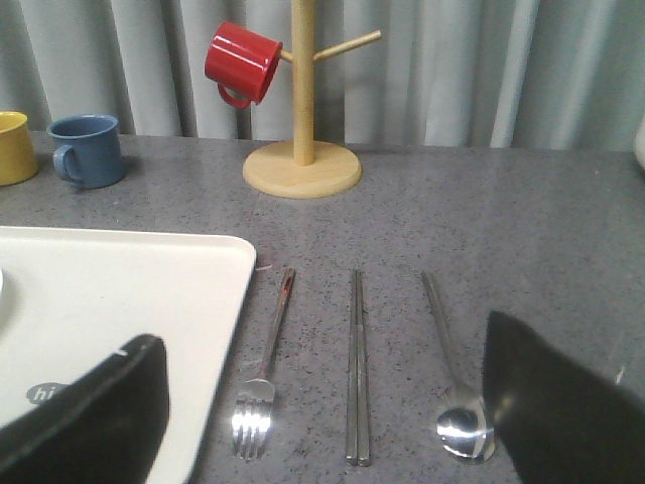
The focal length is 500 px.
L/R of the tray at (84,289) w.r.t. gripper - left
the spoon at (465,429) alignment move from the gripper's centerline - right: 0.088 metres and down: 0.158 metres
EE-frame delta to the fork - left: 0.048 metres, down: 0.154 metres and forward: 0.173 metres
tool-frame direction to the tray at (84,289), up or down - down
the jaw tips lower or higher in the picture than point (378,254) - lower
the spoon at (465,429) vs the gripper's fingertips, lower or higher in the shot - lower
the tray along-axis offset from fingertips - 0.283 metres
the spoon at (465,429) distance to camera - 0.316 metres
